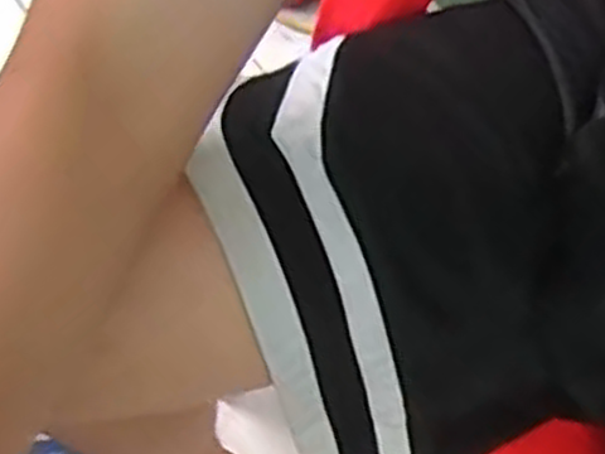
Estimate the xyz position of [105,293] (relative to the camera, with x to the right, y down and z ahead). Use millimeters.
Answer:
(-73, 24, 335)

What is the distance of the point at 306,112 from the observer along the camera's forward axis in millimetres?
417

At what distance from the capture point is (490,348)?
459mm

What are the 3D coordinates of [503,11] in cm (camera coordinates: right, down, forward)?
(9.9, -10.7, 50.2)

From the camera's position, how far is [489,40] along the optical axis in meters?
0.496

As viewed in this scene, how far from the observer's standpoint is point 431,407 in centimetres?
47.4

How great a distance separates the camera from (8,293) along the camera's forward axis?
29.9 cm

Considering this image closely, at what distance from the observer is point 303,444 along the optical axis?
0.488m

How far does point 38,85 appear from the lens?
0.317 m

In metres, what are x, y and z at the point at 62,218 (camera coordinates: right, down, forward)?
(-0.083, -0.003, 0.312)

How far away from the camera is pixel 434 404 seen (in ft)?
1.554

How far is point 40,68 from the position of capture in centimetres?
31.6
